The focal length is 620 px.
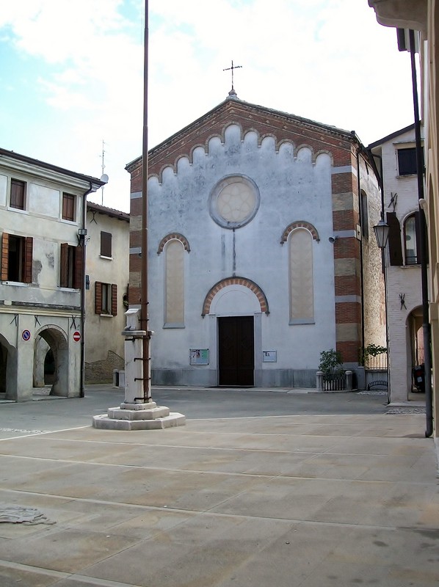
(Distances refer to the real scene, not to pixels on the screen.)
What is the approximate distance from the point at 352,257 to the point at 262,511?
20.0 m

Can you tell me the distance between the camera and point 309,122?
1040 inches

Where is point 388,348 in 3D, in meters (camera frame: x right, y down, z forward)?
(5.08, 1.66, 18.52)

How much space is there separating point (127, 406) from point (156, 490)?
6388mm

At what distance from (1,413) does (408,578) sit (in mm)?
15157

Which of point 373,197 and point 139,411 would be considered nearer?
point 139,411

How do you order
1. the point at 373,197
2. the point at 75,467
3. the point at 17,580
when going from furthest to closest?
the point at 373,197, the point at 75,467, the point at 17,580

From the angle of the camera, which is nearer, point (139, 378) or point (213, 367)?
point (139, 378)

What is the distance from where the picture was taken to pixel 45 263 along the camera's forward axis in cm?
2272

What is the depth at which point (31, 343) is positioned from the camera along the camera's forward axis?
71.5 feet

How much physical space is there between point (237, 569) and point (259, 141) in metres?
24.8

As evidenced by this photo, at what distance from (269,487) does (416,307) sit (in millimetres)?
12432

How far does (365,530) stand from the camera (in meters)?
5.18

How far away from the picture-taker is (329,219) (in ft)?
84.2

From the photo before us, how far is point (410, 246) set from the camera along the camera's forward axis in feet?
61.2

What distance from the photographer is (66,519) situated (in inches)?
231

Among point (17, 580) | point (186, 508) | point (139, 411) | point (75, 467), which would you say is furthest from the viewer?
point (139, 411)

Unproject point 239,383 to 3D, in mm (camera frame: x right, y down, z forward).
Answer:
(877, 3908, 26828)

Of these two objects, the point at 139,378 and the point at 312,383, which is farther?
the point at 312,383

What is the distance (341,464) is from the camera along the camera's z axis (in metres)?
8.26

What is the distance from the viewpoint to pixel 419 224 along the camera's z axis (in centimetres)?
1160

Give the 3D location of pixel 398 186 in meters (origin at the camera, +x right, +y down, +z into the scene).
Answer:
(5.47, -3.28, 18.81)

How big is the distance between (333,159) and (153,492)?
21309mm
